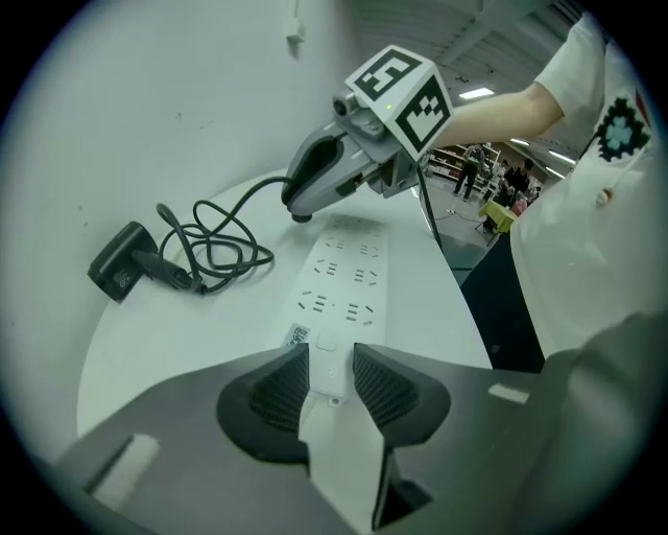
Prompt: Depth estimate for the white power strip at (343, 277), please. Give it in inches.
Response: 6.2 inches

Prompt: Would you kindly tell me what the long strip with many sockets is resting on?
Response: On a white table

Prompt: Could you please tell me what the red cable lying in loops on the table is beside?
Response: The looped cable is actually black, and it lies beside a black plug or adapter.

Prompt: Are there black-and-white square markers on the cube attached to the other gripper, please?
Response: Yes, the cube has black-and-white square markers on its faces.

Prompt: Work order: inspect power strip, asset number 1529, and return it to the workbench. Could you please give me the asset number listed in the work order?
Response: Asset number 1529

